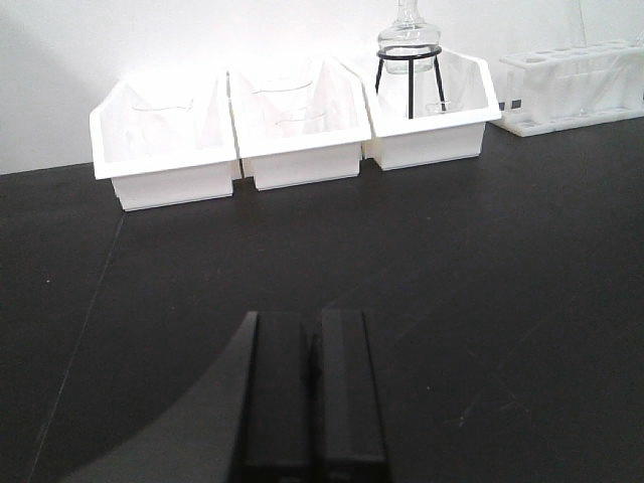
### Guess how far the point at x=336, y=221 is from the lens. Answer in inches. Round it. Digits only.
20

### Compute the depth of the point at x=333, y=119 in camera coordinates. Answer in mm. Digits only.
639

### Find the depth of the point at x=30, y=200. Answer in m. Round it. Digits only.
0.64

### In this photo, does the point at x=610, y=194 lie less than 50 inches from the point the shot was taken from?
Yes

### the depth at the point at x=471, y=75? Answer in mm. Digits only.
626

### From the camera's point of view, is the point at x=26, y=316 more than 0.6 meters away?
No

